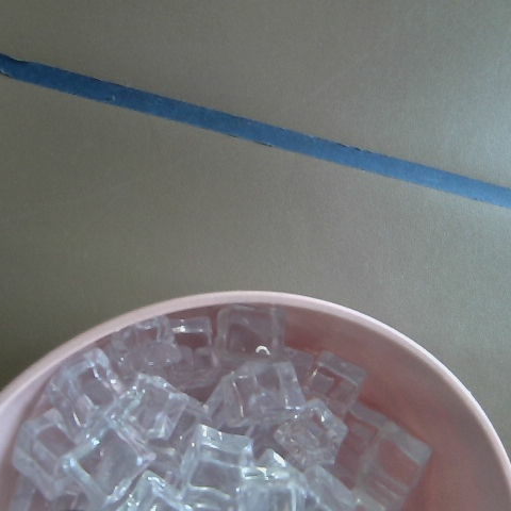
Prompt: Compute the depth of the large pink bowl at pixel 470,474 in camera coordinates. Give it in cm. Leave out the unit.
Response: 17.9

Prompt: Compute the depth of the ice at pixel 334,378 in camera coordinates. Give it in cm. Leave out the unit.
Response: 20.7

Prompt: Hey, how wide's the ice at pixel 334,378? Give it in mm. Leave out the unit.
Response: 22

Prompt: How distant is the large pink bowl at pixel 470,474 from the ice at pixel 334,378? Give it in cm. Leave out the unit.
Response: 5.7

